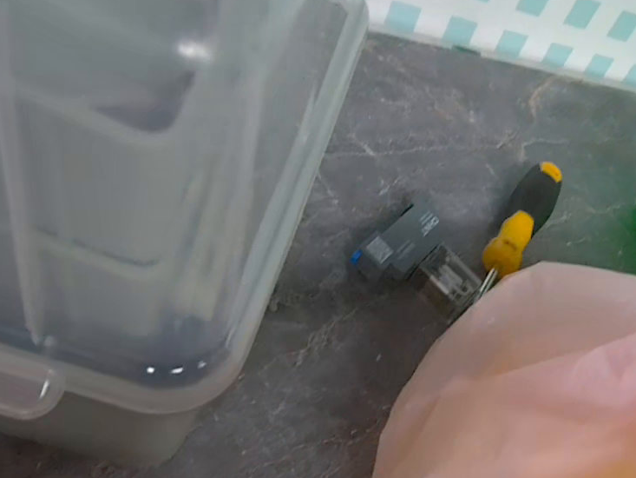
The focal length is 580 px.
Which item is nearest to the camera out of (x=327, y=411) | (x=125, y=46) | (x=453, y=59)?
(x=125, y=46)

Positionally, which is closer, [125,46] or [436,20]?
[125,46]

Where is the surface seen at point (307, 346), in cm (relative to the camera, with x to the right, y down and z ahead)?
(-0.3, 5.5, 32.1)

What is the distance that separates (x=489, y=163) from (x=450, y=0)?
171mm

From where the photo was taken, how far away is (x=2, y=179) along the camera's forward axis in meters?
0.129

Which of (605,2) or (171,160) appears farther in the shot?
(605,2)

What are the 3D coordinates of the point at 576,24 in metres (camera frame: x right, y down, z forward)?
(0.266, -0.206, 0.572)

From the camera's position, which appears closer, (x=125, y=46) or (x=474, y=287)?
(x=125, y=46)

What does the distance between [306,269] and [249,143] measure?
21.1 cm

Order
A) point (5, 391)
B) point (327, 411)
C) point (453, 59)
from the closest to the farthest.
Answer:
1. point (5, 391)
2. point (327, 411)
3. point (453, 59)

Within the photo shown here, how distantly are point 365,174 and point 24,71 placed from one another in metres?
0.303

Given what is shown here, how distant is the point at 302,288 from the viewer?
34.1 cm

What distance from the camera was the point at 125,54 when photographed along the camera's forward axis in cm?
10.9

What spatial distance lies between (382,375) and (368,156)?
0.512 ft

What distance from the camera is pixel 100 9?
107 millimetres

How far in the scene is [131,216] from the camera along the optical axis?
0.131 meters

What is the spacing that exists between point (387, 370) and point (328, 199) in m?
0.114

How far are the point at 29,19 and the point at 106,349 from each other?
0.083 m

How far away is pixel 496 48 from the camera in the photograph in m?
0.583

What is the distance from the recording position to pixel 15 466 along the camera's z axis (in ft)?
0.850

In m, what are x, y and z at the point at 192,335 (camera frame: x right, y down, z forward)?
(-0.033, 0.026, 0.175)

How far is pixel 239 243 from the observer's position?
0.185 metres

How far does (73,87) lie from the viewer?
4.43 inches
